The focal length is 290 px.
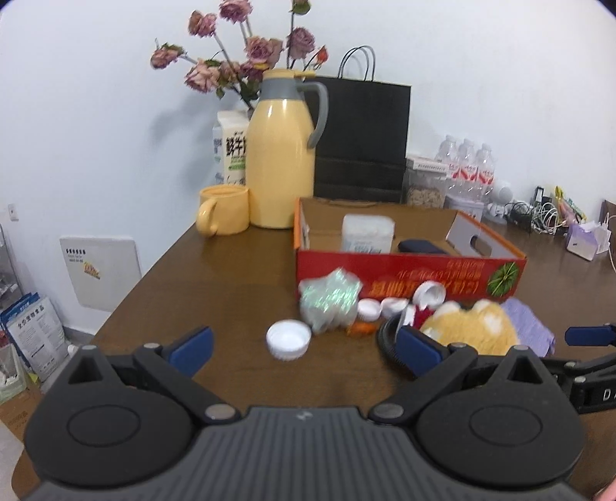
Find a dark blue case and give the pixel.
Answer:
(420,247)

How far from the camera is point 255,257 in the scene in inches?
17.63

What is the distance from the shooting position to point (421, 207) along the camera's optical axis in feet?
1.72

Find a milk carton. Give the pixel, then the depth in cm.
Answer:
(231, 147), 57.3 cm

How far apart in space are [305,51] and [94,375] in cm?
62.4

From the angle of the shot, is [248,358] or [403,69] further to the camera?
[403,69]

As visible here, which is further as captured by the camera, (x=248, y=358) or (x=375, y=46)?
(x=375, y=46)

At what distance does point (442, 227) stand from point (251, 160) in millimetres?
404

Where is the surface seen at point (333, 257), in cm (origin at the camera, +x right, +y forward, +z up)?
(2.9, 31.0, 0.0)

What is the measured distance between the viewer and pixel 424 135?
0.71 m

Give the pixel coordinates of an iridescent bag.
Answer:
(329, 303)

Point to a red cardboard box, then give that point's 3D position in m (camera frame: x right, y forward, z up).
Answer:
(408,272), at (0.120, 0.321, -0.017)

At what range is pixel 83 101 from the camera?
0.65 metres

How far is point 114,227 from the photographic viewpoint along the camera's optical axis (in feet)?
2.79

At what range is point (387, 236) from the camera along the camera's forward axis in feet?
1.20

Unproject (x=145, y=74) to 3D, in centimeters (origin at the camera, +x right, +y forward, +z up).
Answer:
(-48.4, 63.8, 55.0)

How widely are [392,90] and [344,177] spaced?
0.24 metres

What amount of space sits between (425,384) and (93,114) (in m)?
1.09

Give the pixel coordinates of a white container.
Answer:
(368, 233)

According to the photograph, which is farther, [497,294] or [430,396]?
[497,294]

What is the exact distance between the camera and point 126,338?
0.26 metres

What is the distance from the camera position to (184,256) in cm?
44.5

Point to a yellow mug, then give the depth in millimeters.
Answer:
[223, 208], 503 millimeters
